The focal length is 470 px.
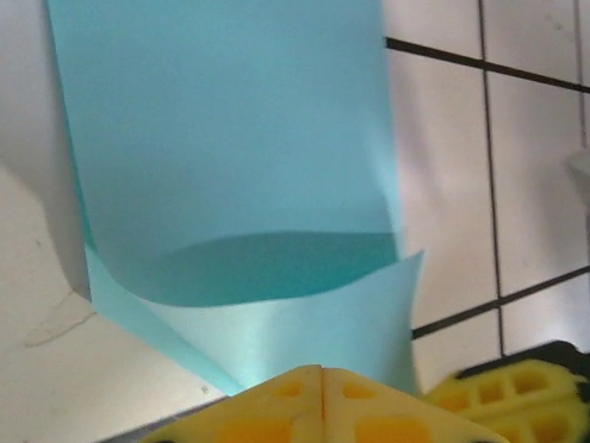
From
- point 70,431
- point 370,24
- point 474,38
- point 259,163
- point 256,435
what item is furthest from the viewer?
point 474,38

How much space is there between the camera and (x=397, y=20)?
0.524 ft

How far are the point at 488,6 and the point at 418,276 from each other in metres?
0.12

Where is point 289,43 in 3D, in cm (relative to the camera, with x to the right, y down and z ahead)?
(-0.2, -5.0, 13.1)

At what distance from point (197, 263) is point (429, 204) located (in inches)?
3.63

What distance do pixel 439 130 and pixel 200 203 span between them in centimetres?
10.0

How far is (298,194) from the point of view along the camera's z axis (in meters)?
0.13

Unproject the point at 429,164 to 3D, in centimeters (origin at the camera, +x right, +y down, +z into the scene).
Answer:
(4.9, -2.1, 16.9)

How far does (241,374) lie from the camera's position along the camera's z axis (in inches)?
4.76

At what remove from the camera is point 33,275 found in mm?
93

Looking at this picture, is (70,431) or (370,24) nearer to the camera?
(70,431)

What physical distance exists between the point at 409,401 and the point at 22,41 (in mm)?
97

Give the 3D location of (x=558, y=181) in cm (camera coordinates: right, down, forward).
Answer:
(13.4, -2.0, 23.4)

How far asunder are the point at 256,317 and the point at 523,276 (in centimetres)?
14.4

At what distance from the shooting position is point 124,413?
10.3 centimetres

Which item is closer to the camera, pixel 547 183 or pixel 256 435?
pixel 256 435

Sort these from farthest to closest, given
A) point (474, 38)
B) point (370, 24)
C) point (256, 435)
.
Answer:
point (474, 38) → point (370, 24) → point (256, 435)

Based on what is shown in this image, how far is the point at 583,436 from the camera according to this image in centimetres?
11.2

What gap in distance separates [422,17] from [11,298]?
0.15 metres

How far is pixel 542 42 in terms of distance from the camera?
0.742 feet

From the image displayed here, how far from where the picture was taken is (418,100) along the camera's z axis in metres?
0.17

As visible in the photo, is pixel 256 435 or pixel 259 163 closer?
pixel 256 435

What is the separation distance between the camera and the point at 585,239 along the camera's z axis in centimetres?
25.4
